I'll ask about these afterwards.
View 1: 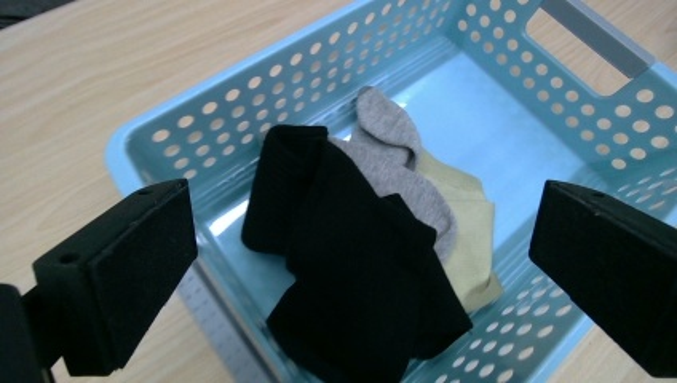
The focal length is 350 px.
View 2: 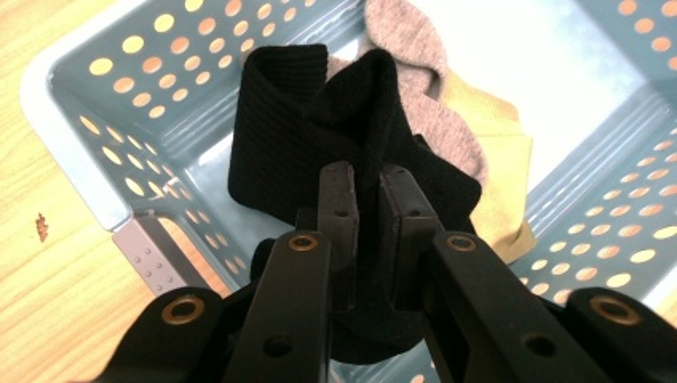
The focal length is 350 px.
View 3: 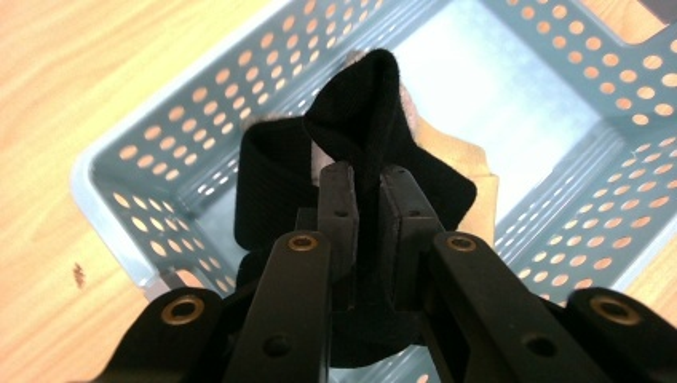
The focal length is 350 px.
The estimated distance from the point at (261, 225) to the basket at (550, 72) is 9.4 in.
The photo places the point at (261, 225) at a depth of 7.5 in.
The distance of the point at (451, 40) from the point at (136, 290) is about 11.2 in.
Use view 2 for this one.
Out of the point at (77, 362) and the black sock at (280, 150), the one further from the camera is the point at (77, 362).
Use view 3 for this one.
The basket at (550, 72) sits 10.2 in from the camera.
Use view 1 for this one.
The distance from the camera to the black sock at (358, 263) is 7.5 in.
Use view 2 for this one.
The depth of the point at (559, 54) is 8.9 in.
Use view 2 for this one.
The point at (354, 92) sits 4.6 in from the camera.
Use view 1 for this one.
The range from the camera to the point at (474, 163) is 10.8 in.
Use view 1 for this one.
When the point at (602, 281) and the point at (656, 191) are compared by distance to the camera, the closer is the point at (602, 281).
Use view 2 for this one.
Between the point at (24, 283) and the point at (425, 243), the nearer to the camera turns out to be the point at (425, 243).
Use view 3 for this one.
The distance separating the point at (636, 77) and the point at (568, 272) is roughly 5.4 in.
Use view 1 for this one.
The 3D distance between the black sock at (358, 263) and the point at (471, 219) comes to 3.7 in.
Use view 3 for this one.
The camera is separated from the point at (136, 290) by 8.9 in.
